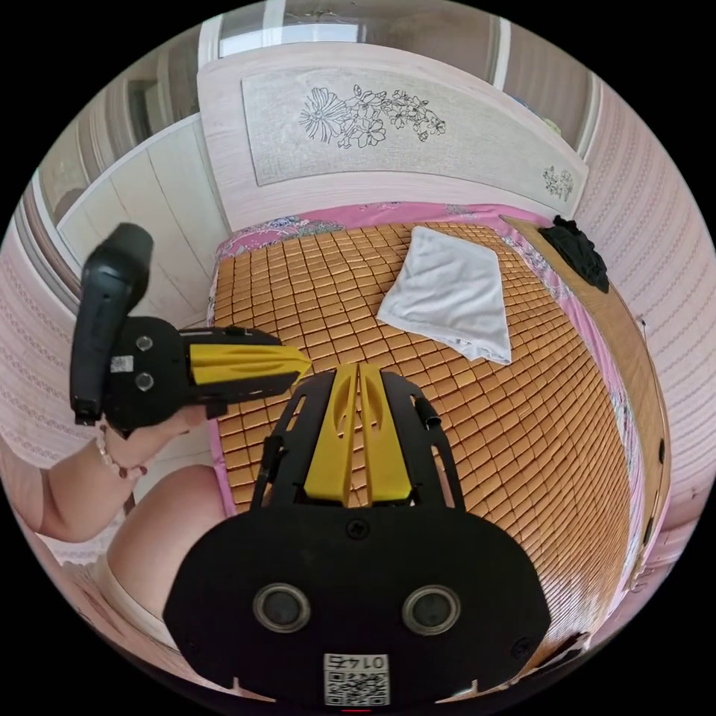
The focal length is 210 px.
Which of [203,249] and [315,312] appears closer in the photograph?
[315,312]

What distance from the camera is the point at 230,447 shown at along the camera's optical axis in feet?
0.857

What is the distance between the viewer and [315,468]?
6.4cm

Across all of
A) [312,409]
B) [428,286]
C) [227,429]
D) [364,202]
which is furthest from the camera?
[364,202]

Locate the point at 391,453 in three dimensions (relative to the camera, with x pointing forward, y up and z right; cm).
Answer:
(6.9, -3.1, 1.1)

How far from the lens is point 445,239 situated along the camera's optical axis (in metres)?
0.461

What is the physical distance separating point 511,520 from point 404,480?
1.188 feet

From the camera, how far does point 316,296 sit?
38.5cm

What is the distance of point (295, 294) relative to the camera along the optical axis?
0.382 meters

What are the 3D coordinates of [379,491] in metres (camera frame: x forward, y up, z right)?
(0.058, -0.039, 0.006)

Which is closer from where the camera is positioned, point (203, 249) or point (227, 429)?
point (227, 429)

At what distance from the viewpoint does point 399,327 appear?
352 millimetres

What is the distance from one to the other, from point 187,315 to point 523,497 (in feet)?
4.827

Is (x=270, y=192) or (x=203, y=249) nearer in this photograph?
(x=270, y=192)

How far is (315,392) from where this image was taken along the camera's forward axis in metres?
0.095

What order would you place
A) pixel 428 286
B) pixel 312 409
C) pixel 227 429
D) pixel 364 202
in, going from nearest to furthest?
pixel 312 409
pixel 227 429
pixel 428 286
pixel 364 202

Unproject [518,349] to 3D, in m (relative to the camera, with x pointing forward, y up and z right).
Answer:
(0.362, 0.031, 0.332)

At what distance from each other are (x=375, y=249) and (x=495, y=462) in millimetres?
501

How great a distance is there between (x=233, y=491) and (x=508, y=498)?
0.428 m

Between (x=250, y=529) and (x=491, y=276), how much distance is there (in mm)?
574

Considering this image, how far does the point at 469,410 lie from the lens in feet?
1.010

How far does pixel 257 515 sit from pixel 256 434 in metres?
0.266

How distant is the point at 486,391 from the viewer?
322 mm
